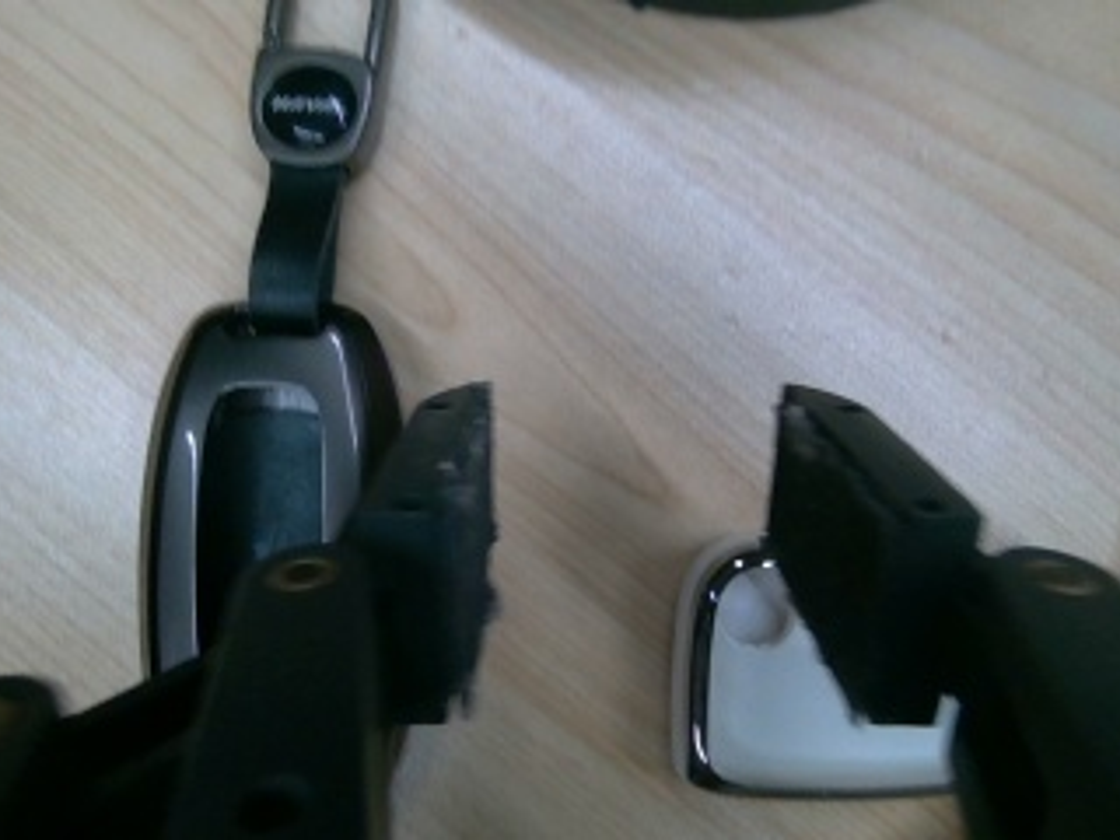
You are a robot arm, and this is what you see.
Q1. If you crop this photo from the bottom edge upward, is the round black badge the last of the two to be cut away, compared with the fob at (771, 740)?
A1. yes

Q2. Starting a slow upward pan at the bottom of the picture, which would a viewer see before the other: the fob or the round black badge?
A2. the fob

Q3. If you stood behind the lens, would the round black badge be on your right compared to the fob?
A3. no

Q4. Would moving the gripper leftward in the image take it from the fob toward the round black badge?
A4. yes

